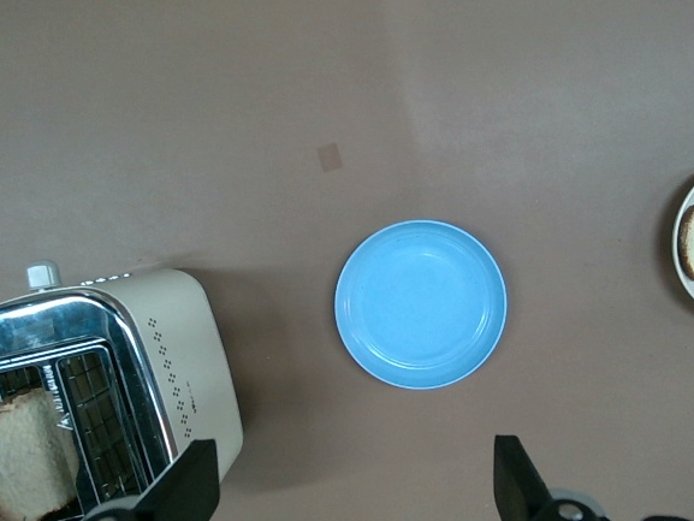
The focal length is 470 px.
gripper close to the blue plate @ <421, 302>: should it move right or left to line up?
=> right
If a person nudged the toaster into line with the gripper, toward which side of the image would they nudge it?
=> right
